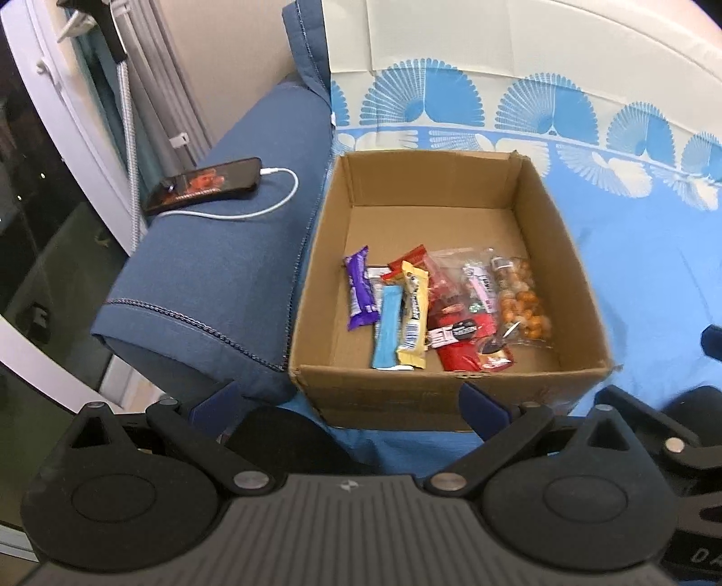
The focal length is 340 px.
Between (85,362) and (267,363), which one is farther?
(85,362)

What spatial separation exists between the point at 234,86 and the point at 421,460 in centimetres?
106.3

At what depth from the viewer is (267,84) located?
82.4 cm

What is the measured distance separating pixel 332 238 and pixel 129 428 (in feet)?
1.156

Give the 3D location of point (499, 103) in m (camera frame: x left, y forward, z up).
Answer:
(-0.314, 0.575, 0.423)

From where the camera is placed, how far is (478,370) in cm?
33.0

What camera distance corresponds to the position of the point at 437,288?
399 millimetres

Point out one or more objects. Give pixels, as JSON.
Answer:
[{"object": "snacks", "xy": [432, 310]}]

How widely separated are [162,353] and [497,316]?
341mm

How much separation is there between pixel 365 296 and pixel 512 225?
0.857ft

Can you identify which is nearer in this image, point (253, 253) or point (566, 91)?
point (253, 253)

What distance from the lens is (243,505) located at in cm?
5.1

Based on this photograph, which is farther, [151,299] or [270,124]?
[270,124]

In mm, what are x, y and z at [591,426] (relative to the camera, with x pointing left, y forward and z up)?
(-68, 73, -36)

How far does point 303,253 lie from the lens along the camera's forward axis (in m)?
0.470

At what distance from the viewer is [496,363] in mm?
331

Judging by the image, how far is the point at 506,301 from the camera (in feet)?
1.128

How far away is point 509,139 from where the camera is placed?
0.609 metres
